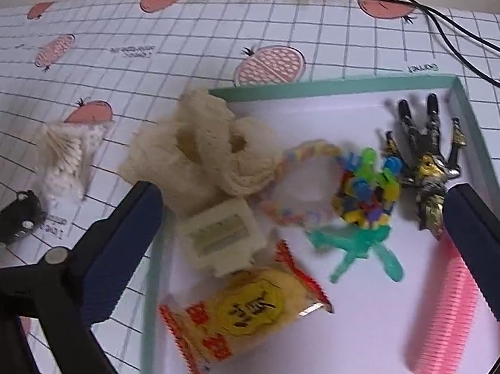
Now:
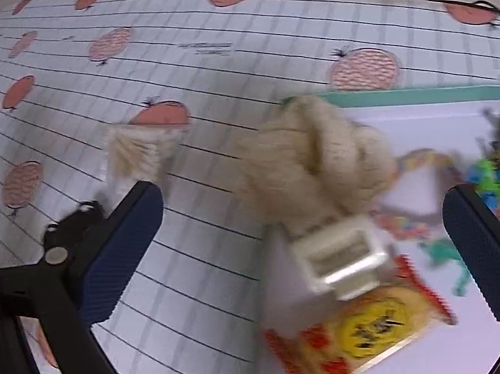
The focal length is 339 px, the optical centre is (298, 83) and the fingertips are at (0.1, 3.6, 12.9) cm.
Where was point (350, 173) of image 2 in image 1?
[223, 159]
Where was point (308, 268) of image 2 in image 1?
[190, 248]
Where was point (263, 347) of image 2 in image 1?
[158, 322]
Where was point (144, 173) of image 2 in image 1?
[67, 164]
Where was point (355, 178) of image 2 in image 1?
[229, 164]
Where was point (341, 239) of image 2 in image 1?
[217, 221]
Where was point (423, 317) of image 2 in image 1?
[299, 302]
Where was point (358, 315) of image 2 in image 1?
[235, 295]
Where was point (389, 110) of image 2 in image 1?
[284, 102]
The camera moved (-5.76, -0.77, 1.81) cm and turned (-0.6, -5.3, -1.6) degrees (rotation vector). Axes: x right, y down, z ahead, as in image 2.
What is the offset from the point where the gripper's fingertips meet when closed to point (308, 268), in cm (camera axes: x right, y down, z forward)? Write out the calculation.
Match in image 1: (190, 248)
Lens distortion: too large to triangulate
Depth by eye ≈ 17.5 cm
Right of the camera ≈ 0.6 cm
Down from the camera ≈ 10.7 cm
Offset = (right, down, depth) - fingertips = (0.6, 10.7, 17.5) - (0.1, 3.6, 12.9) = (0.5, 7.1, 4.6) cm
Between the fingers? no
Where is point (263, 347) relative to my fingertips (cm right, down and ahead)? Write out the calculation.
Match in image 1: (158, 322)
Lens distortion: too large to triangulate
Depth by eye ≈ 16.6 cm
Right of the camera ≈ -2.2 cm
Down from the camera ≈ 16.8 cm
Offset = (right, down, depth) - fingertips = (-2.2, 16.8, 16.6) - (0.1, 3.6, 12.9) = (-2.3, 13.2, 3.7) cm
Between the fingers? no
